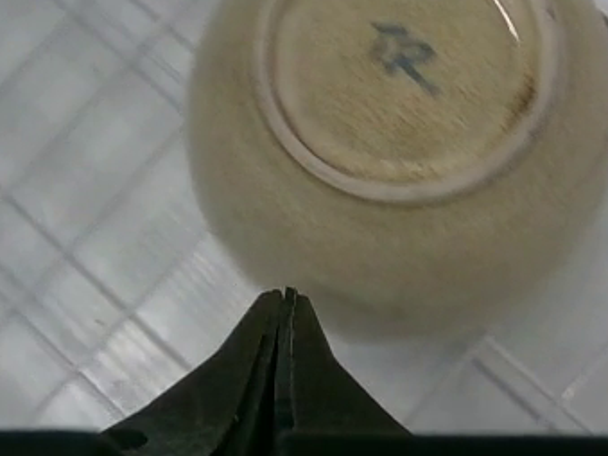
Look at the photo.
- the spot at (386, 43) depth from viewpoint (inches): 6.2
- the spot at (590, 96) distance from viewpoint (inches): 6.1
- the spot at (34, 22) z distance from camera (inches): 10.3
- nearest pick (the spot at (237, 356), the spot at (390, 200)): spot at (237, 356)
